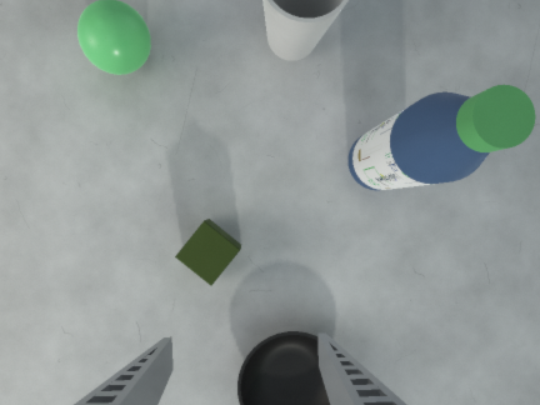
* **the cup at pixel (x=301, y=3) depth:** 0.306 meters.
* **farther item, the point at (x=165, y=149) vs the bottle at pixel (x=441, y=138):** The point at (x=165, y=149).
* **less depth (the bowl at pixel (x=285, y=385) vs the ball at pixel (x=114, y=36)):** The ball.
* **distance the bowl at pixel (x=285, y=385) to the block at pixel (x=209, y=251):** 0.147 meters.
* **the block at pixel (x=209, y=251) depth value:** 0.278 meters.
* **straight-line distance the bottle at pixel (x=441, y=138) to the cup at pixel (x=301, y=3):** 0.193 meters.
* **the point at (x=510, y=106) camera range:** 0.168 meters.
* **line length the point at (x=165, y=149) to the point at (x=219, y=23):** 0.127 meters.
